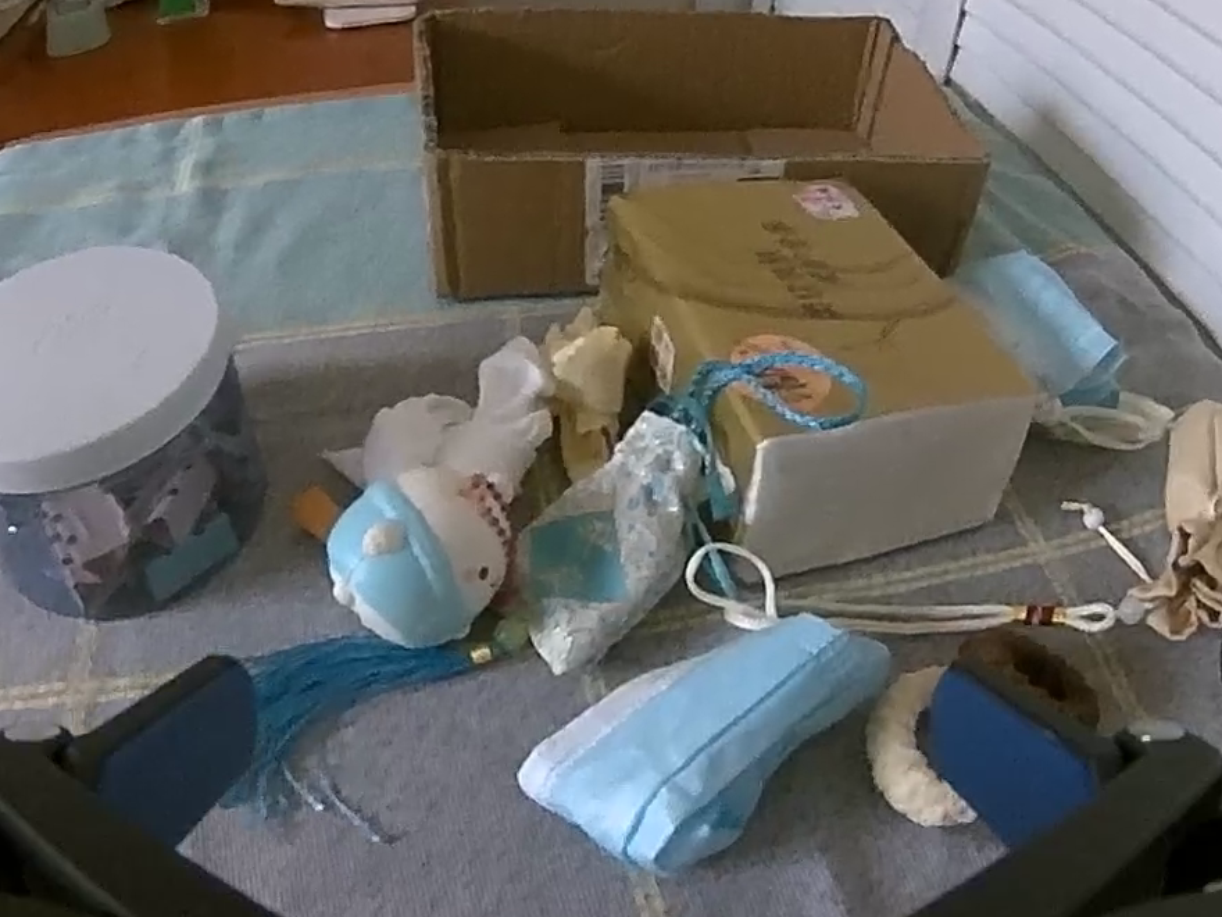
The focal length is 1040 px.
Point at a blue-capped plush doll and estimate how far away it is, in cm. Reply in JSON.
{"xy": [413, 552], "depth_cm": 26.0}
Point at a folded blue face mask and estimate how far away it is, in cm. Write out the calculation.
Pixel: (701, 739)
Opposite edges: (582, 831), (858, 636)
Size in the image = sqrt((858 - 582)^2 + (831 - 636)^2) = 338 px
True size ≈ 8.1 cm
Distance = focal length * true size / size in the image = 1040 * 8.1 / 338 = 24.9 cm
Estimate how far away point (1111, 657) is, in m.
0.287
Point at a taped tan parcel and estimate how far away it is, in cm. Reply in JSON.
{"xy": [829, 352], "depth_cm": 29.1}
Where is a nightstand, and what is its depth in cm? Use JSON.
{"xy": [164, 43], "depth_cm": 74.9}
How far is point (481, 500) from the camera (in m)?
0.271
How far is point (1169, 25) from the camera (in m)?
0.424
